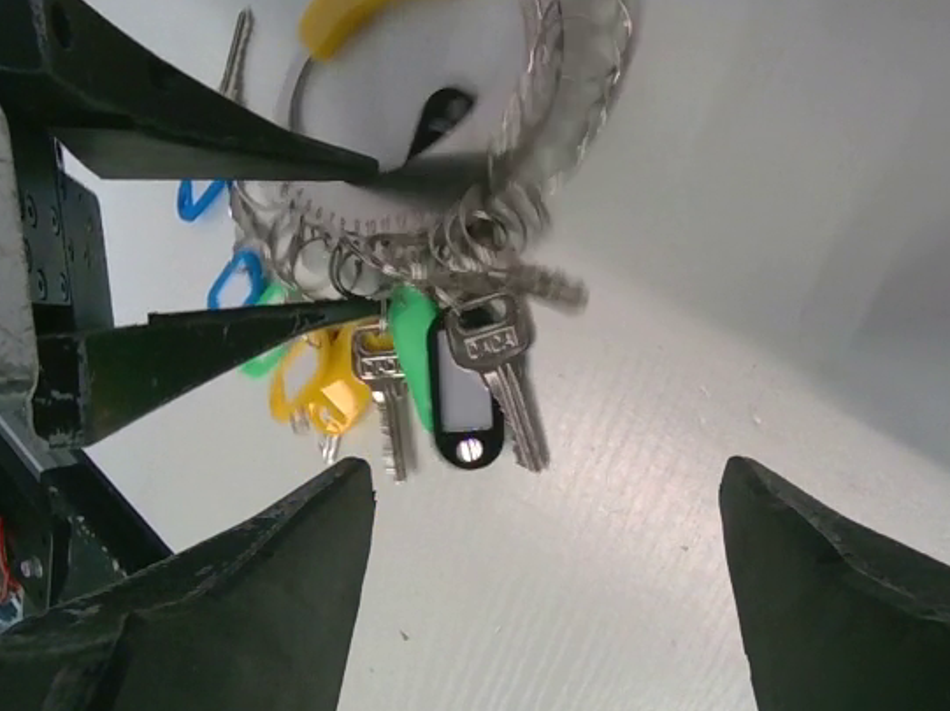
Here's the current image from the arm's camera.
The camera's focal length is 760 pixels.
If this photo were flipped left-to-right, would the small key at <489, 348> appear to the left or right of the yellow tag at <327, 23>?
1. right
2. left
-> 2.
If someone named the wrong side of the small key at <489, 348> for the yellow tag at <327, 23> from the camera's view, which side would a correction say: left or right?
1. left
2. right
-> 1.
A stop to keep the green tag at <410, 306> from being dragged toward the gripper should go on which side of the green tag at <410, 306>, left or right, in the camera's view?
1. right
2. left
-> 1.
